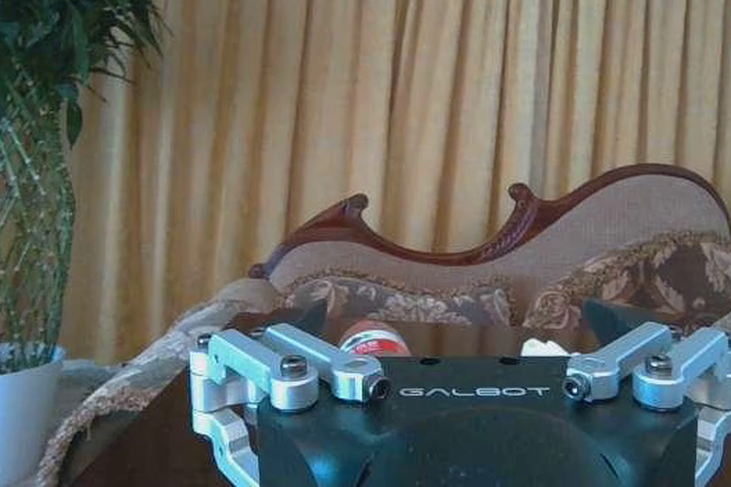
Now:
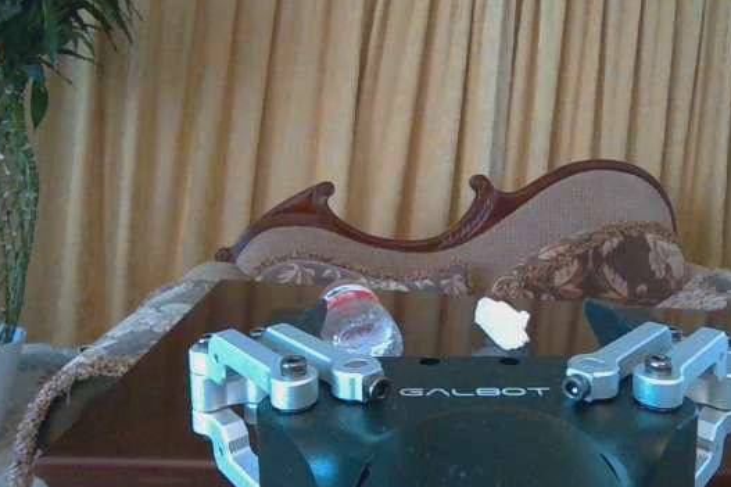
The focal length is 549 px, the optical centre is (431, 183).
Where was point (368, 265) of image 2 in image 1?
[404, 281]
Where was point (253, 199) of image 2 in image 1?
[287, 213]
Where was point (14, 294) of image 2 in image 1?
[53, 314]
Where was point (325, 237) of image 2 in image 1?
[359, 252]
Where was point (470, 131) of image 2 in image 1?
[508, 136]
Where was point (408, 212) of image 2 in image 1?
[446, 224]
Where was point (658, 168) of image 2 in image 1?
[711, 171]
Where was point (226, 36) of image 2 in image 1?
[257, 48]
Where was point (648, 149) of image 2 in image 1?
[699, 150]
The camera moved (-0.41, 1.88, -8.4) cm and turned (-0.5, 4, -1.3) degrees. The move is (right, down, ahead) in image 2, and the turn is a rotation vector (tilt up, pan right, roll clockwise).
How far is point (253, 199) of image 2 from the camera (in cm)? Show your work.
Match in image 1: (287, 213)
Lens distortion: small
Without the rotation = (287, 213) rotated by (0.5, -4, 1.3) degrees = (245, 205)
Parallax in x = 245 − 253 = -8 px, too small to triangulate
Estimated depth ≈ 241.3 cm
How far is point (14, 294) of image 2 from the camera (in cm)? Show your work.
Match in image 1: (53, 314)
Lens distortion: small
Without the rotation = (53, 314) rotated by (0.5, -4, 1.3) degrees = (-9, 306)
Parallax in x = -9 − 14 = -23 px
Pixels from centre = -9 − 431 = -440 px
Depth = (focal length × move right − pixels from centre × move ahead) ÷ parallax = (549 × (-0.41) − (-440) × (-8.4)) ÷ (-23) = (-225.09 − 3696) ÷ (-23) = -3921.09 ÷ (-23) = 170.5 cm
